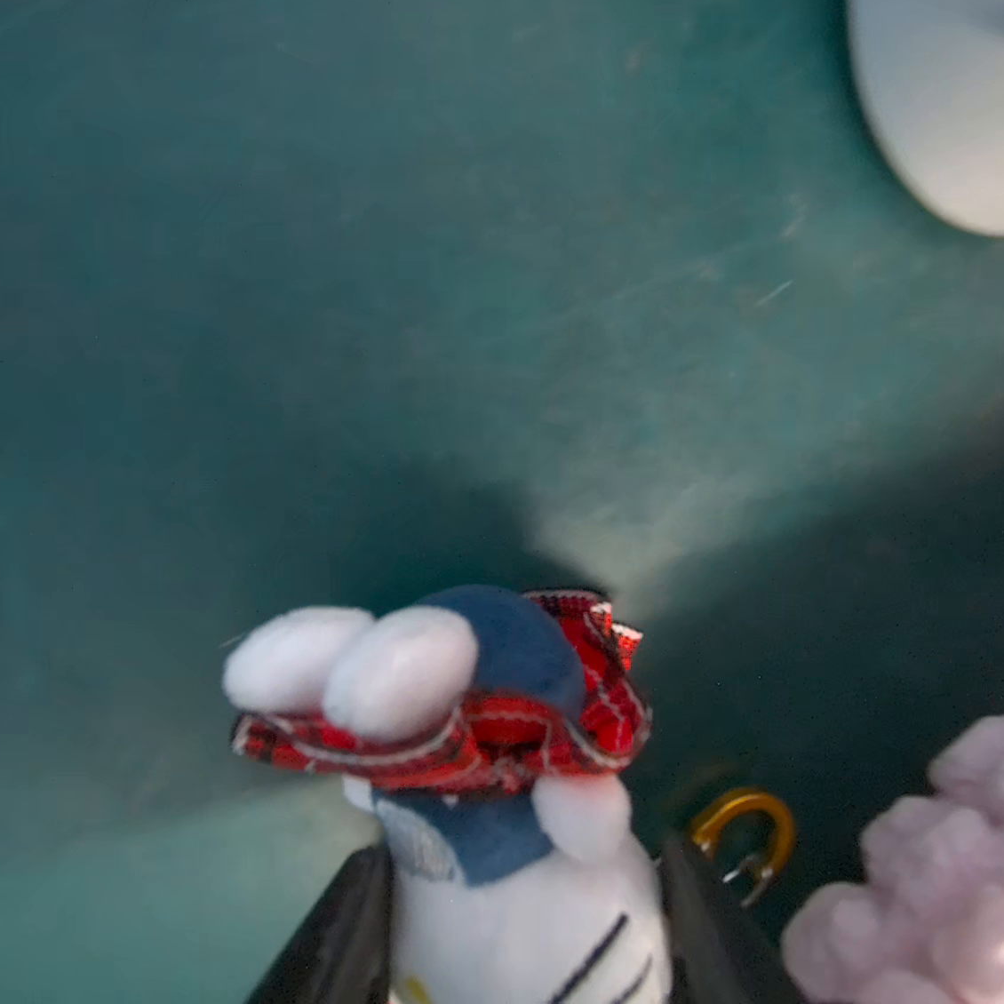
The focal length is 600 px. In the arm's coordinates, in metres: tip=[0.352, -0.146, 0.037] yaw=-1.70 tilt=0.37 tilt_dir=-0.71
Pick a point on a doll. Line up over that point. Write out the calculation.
Doll: at (516, 934)
Spot straight below the gripper: (531, 847)
Error right in the image ≈ -0.005 m
Error up in the image ≈ 0.002 m
Image right, in the arm's axes = (cos(yaw), sin(yaw)) = (cos(-1.70), sin(-1.70)) = (-0.129, -0.992)
Image up, in the arm's axes = (-sin(yaw), cos(yaw)) = (0.992, -0.129)
Move = error right · image right + error up · image up = -0.005 · (-0.129, -0.992) + 0.002 · (0.992, -0.129) = (0.003, 0.005) m
Goal = tip + move = (0.352, -0.146) + (0.003, 0.005) = (0.355, -0.141) m
Length of the move = √(0.003² + 0.005²) = 0.006 m
Lined up before moving (within 0.02 m)? 0.006 < 0.02, so yes
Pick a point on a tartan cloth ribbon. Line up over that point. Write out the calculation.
Tartan cloth ribbon: at (492, 752)
Spot straight below the gripper: (531, 847)
Error right in the image ≈ -0.007 m
Error up in the image ≈ 0.021 m
Image right, in the arm's axes = (cos(yaw), sin(yaw)) = (cos(-1.70), sin(-1.70)) = (-0.129, -0.992)
Image up, in the arm's axes = (-sin(yaw), cos(yaw)) = (0.992, -0.129)
Move = error right · image right + error up · image up = -0.007 · (-0.129, -0.992) + 0.021 · (0.992, -0.129) = (0.022, 0.004) m
Goal = tip + move = (0.352, -0.146) + (0.022, 0.004) = (0.374, -0.142) m
Length of the move = √(0.022² + 0.004²) = 0.022 m
Lined up before moving (within 0.02 m)? 0.022 ≥ 0.02, so no
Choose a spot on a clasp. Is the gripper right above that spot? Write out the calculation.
Clasp: at (748, 823)
Spot straight below the gripper: (531, 847)
Error right in the image ≈ 0.054 m
Error up in the image ≈ -0.020 m, ignoring height (the point only appears above the landing spot because of the viewpoint)
Image right, in the arm's axes = (cos(yaw), sin(yaw)) = (cos(-1.70), sin(-1.70)) = (-0.129, -0.992)
Image up, in the arm's axes = (-sin(yaw), cos(yaw)) = (0.992, -0.129)
Move = error right · image right + error up · image up = 0.054 · (-0.129, -0.992) + (-0.020) · (0.992, -0.129) = (-0.027, -0.051) m
Goal = tip + move = (0.352, -0.146) + (-0.027, -0.051) = (0.325, -0.197) m
Length of the move = √((-0.027)² + (-0.051)²) = 0.058 m
Lined up (within 0.02 m)? 0.058 ≥ 0.02, so no
